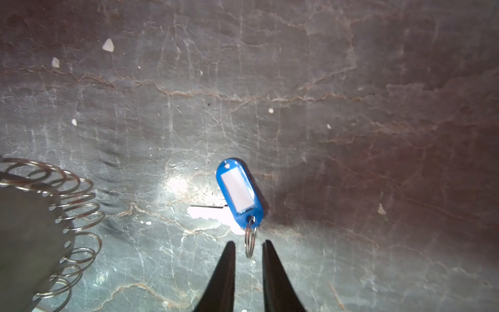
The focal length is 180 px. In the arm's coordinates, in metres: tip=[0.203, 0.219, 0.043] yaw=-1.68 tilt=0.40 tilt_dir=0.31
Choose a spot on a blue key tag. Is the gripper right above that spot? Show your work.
Blue key tag: pixel (239, 186)
Where the gripper would land: (254, 225)
Error right in the picture ≈ -0.012 m
Error up in the picture ≈ 0.026 m
Picture right, in the arm's axes = (cos(yaw), sin(yaw)) = (cos(-1.68), sin(-1.68)) = (-0.109, -0.994)
Picture up, in the arm's axes = (-sin(yaw), cos(yaw)) = (0.994, -0.109)
Move = error right * picture right + error up * picture up = -0.012 * (-0.109, -0.994) + 0.026 * (0.994, -0.109) = (0.027, 0.009) m
Goal = tip + move = (0.203, 0.219) + (0.027, 0.009) = (0.230, 0.228) m
Length of the move = sqrt(0.027^2 + 0.009^2) = 0.028 m
Lined up (within 0.02 m)? 0.028 >= 0.02, so no
